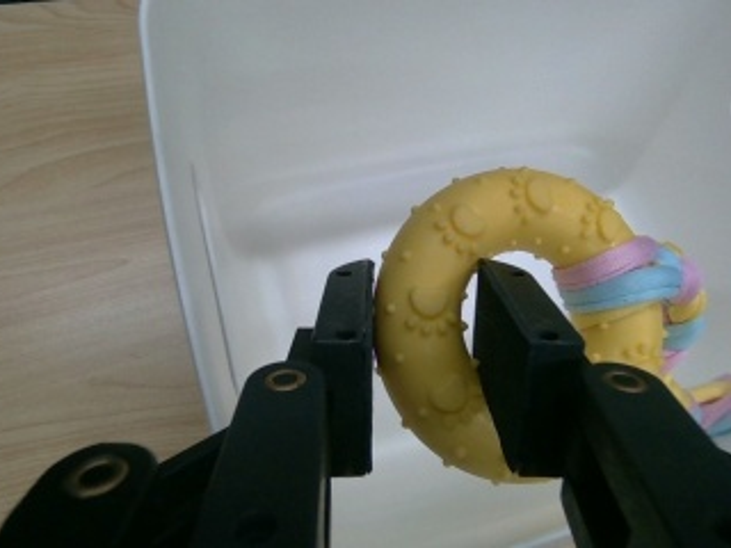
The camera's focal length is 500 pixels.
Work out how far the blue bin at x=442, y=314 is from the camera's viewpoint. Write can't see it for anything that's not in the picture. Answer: can't see it
